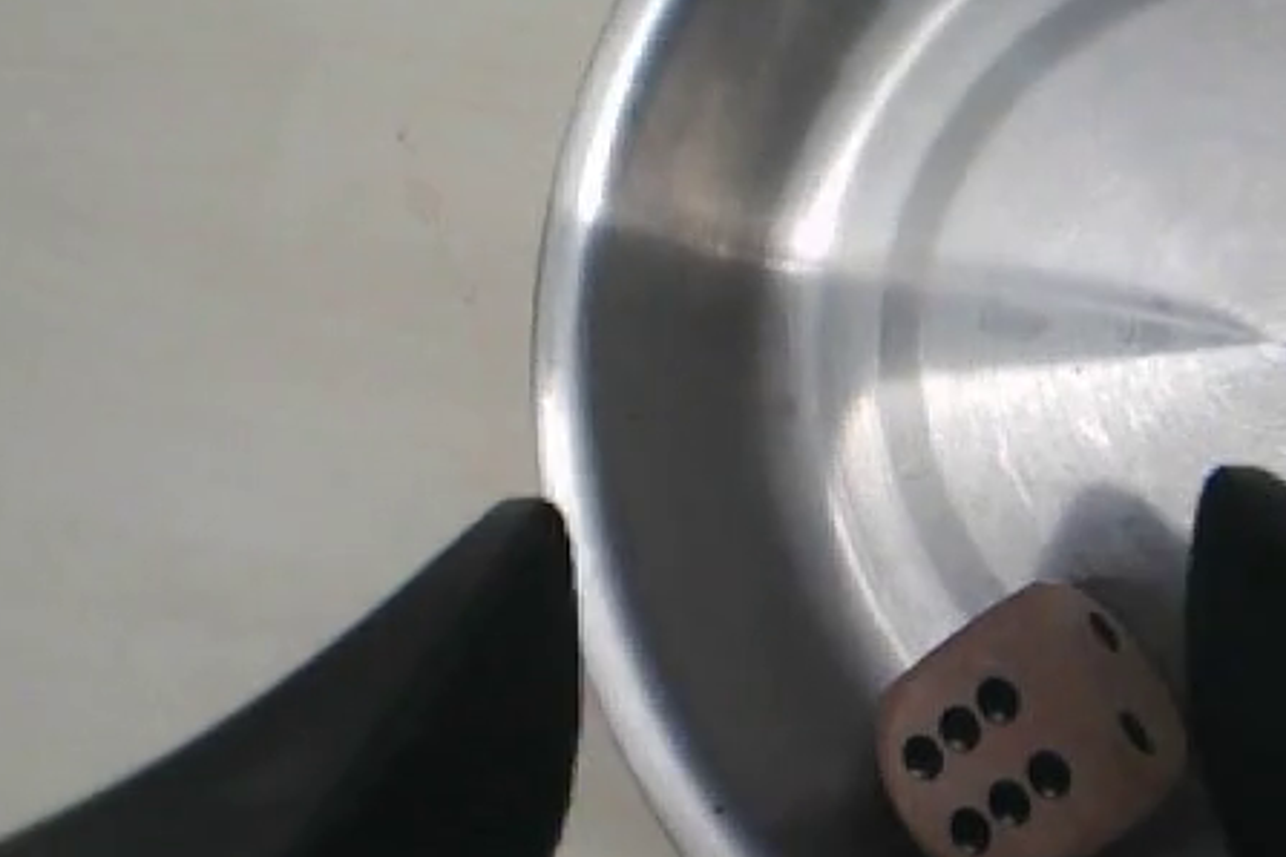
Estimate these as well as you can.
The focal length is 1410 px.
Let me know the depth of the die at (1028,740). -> Looking through the camera, the die at (1028,740) is about 16.5 cm away.
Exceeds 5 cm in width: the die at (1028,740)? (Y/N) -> N
